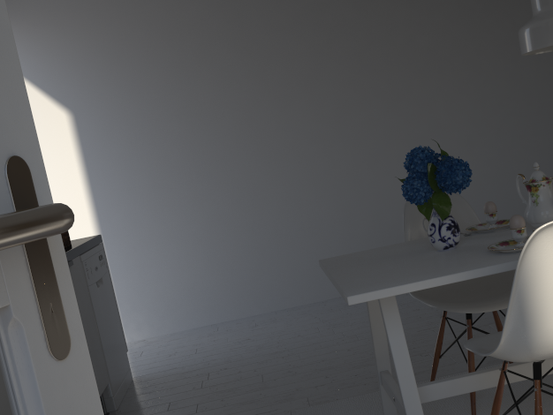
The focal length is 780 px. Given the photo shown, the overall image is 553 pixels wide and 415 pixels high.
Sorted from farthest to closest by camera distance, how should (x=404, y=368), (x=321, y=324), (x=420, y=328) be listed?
(x=321, y=324), (x=420, y=328), (x=404, y=368)

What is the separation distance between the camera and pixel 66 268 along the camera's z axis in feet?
2.87

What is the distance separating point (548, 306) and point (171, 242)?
383cm

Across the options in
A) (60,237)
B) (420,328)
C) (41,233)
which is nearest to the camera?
(41,233)

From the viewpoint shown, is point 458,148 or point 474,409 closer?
point 474,409

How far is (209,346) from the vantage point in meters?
4.88

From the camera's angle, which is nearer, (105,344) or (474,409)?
(474,409)

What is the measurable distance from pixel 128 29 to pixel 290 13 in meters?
1.10

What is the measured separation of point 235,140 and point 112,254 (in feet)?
3.81

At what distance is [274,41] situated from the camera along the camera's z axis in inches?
214

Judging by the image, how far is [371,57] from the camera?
5483 mm

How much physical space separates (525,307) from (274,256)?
3.64m

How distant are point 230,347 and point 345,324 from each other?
2.34 feet

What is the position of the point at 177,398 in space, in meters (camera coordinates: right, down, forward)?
(-0.49, 0.95, 3.88)

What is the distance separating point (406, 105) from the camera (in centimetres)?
551

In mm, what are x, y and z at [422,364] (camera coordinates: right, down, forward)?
(681, 731, 3591)

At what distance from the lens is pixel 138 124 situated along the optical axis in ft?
17.9

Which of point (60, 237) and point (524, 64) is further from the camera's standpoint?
point (524, 64)

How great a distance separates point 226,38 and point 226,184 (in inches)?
39.2

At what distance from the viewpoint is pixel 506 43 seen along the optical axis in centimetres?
552

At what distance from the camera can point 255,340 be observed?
478 cm

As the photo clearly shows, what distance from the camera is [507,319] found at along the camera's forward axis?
6.44ft

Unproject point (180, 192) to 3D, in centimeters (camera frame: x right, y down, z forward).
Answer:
(-66, -11, 548)
